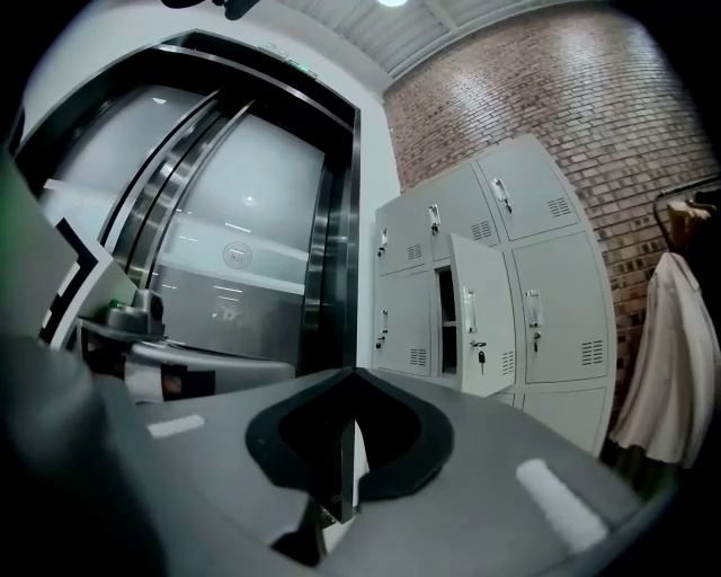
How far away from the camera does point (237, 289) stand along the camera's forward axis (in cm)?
63.3

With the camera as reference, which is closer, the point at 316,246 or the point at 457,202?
the point at 457,202

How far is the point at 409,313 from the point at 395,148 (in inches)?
74.35

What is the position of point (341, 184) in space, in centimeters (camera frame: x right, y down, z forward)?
(-11.9, -65.7, 100.0)

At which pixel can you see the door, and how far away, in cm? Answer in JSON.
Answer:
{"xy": [484, 317], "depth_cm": 36.8}

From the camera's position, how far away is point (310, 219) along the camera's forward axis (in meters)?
0.947

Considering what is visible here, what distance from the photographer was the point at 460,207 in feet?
1.963

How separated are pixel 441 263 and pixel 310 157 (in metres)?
1.146

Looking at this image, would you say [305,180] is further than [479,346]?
Yes

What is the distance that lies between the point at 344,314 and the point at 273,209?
665 millimetres

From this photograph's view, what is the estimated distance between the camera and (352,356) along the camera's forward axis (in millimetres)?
699

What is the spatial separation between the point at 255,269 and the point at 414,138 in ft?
6.388

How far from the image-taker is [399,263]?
0.785m

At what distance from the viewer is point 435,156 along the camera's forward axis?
1.194 meters

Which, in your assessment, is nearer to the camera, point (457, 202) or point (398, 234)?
point (457, 202)

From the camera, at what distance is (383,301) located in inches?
31.74

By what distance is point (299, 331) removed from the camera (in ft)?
2.569

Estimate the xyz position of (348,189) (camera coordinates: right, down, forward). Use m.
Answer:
(-0.069, -0.565, 0.921)
